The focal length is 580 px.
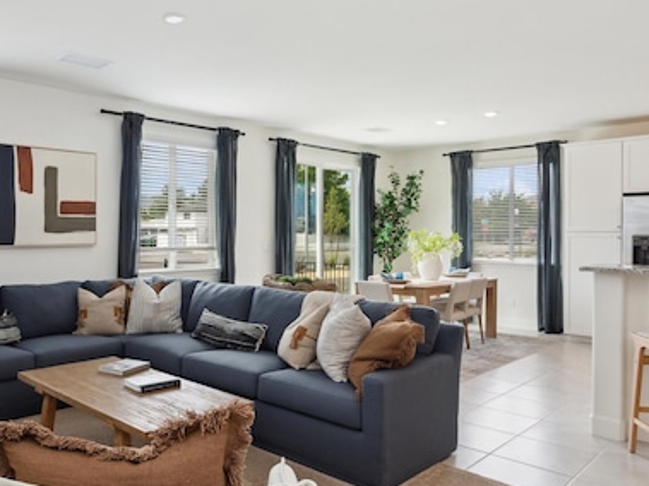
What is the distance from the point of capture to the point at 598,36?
4.15 metres

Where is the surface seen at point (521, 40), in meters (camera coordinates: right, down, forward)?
(1.30, -1.38, 4.16)

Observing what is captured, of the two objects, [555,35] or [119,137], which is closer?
[555,35]

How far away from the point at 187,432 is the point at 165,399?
6.16ft

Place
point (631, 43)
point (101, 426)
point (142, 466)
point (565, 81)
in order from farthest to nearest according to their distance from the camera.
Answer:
point (565, 81) → point (631, 43) → point (101, 426) → point (142, 466)

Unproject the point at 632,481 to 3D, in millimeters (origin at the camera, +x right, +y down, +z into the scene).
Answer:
(1561, 1233, 3275)

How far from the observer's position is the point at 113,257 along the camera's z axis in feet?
17.6

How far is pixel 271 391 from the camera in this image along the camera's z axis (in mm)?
3356

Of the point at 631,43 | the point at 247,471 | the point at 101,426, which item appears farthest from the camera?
the point at 631,43

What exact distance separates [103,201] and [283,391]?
2.97 metres

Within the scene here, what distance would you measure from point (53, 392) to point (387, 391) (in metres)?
1.76

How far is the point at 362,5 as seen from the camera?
134 inches

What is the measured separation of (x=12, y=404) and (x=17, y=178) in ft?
6.43

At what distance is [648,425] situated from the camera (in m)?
3.67

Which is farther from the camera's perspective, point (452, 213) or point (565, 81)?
point (452, 213)

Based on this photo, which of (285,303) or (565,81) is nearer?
(285,303)

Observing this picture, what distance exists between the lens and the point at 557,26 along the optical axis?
3906mm

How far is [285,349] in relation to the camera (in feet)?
12.0

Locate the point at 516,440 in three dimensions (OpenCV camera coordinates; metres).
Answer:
(1.17, 1.23, 3.84)

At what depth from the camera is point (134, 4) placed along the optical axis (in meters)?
3.20

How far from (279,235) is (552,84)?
330cm

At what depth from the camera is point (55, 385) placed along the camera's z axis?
3.01 meters

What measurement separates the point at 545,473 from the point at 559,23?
267 centimetres
